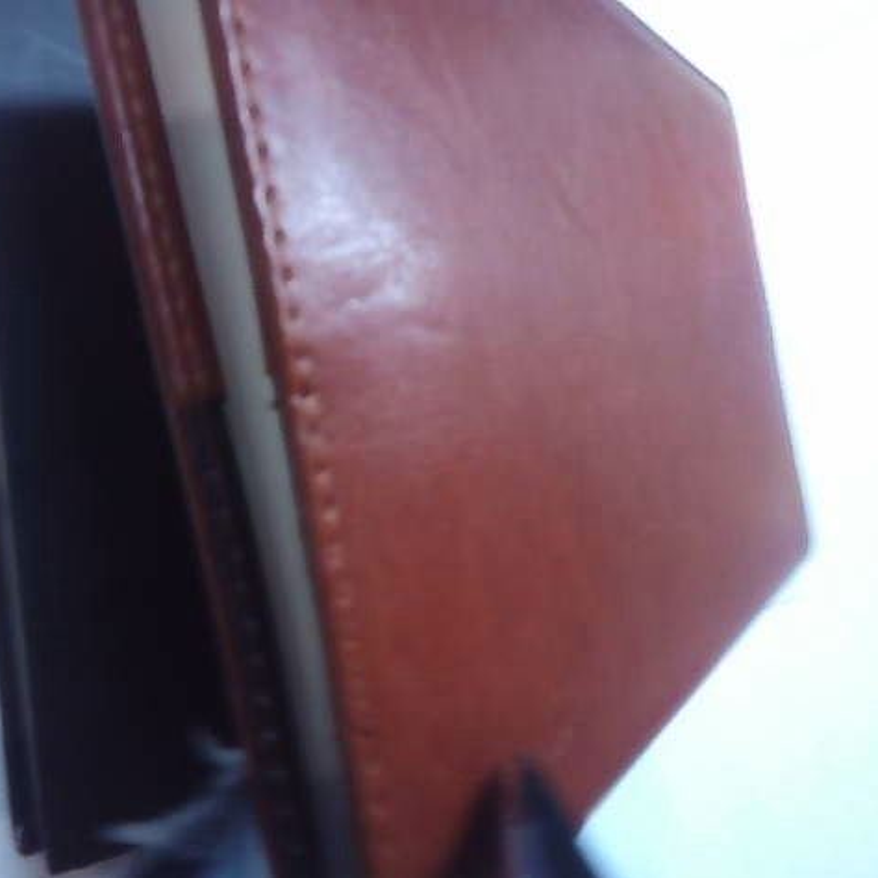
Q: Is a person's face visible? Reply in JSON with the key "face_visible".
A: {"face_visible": false}
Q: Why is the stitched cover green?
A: It isn't green; it's reddish-brown.
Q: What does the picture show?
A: A blurry close-up of a reddish-brown, leather-like item with stitched edges, beside a dark object against a bright white background.
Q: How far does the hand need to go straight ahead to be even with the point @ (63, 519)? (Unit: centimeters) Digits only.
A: 5.8
